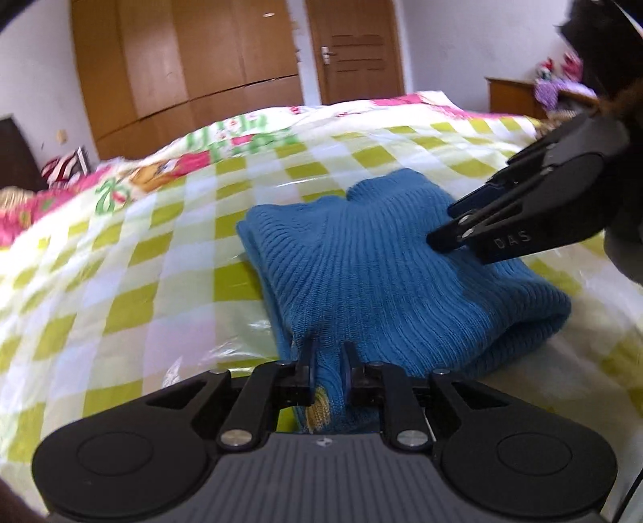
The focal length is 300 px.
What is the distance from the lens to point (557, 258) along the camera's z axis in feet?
0.676

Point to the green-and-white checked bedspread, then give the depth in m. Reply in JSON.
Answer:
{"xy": [121, 282], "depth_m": 0.265}

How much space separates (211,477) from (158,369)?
6.12 inches

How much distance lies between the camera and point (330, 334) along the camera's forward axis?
0.146 meters

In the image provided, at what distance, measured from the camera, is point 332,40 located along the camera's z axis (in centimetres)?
217.2

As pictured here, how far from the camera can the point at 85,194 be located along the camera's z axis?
0.491 meters

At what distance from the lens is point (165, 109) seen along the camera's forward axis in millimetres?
1732

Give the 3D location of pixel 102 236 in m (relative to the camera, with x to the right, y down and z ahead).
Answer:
(-0.360, -0.068, 0.387)

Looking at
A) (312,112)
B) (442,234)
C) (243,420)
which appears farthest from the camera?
(312,112)

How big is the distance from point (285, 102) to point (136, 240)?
2100mm

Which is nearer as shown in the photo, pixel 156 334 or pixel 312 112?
pixel 156 334

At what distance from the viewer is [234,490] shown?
4.3 cm

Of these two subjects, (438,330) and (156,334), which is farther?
(156,334)

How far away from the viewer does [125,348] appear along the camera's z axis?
0.189 m

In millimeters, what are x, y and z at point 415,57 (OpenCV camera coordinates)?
(926, -2230, 2308)

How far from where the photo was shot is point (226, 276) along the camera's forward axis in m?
0.248

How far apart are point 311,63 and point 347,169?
2602 mm

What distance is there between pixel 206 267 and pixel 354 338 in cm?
17.6

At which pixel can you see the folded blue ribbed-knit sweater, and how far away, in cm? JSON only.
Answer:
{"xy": [362, 258], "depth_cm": 17.9}
